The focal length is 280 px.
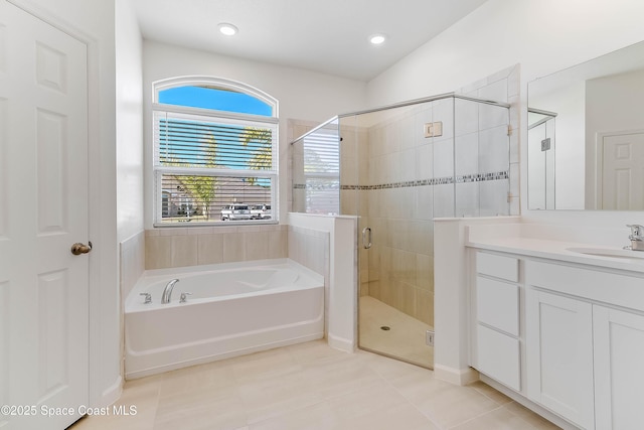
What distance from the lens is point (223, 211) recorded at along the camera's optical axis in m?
3.10

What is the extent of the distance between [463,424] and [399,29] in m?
3.02

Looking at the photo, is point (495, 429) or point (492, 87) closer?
point (495, 429)

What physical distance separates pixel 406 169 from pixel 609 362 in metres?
1.86

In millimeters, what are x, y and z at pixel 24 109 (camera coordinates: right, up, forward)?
(-1345, 478, 1270)

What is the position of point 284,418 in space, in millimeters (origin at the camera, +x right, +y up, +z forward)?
(-204, -1097, 1515)

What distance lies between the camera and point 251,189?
3.22 meters

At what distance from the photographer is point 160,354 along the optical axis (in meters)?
1.95

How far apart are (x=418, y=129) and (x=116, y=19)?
2.30 meters

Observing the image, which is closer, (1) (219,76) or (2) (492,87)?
(2) (492,87)

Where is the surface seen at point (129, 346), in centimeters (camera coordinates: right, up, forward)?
(-129, -88, 188)

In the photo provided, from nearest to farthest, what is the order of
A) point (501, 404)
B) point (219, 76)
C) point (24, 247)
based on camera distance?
1. point (24, 247)
2. point (501, 404)
3. point (219, 76)

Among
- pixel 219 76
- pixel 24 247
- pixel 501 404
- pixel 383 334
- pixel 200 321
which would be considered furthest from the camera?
pixel 219 76

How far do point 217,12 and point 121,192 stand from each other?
1669 millimetres

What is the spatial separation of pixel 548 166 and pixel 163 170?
327cm

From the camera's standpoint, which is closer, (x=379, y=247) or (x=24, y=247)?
(x=24, y=247)

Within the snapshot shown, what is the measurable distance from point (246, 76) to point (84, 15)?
173 centimetres

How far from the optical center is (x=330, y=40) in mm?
2746

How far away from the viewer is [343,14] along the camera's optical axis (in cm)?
236

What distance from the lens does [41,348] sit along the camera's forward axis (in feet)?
4.41

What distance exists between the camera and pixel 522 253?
1.50 metres

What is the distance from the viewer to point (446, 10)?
7.66ft

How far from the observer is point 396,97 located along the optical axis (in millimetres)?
3197
